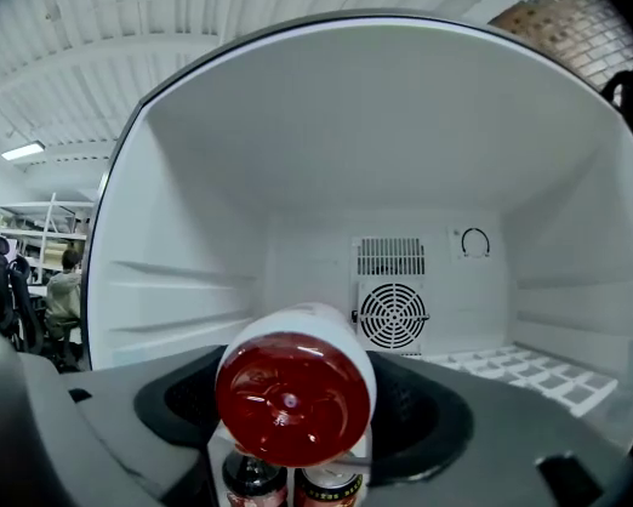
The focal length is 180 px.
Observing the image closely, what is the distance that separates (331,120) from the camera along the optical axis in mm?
112

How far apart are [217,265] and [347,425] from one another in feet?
0.535

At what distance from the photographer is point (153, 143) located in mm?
94

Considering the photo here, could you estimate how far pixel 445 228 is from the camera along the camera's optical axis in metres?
0.240

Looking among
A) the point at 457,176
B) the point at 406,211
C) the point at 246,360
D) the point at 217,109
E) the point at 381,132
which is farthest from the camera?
the point at 406,211

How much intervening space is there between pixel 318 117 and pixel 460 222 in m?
0.246

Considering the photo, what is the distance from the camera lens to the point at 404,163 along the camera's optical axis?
148 millimetres

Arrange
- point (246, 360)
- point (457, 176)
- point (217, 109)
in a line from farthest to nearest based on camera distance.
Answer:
point (457, 176) > point (217, 109) > point (246, 360)

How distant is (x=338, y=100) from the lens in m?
0.097

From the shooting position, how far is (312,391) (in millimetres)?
71

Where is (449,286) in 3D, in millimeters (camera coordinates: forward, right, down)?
(226, 185, 45)

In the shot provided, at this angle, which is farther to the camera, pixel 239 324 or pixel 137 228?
pixel 239 324

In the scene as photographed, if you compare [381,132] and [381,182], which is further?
[381,182]

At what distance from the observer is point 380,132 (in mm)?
120

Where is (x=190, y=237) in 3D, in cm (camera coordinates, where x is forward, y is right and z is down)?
(13.0, -10.3, -1.4)

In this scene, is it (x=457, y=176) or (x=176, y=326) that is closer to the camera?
(x=176, y=326)

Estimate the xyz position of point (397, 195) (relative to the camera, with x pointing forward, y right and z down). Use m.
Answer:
(0.199, 0.093, -0.066)

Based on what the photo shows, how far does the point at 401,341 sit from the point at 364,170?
8.39 inches

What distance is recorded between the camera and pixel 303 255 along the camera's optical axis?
0.265 m

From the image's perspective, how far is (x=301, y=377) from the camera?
0.237 ft

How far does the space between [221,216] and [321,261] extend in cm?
14.8
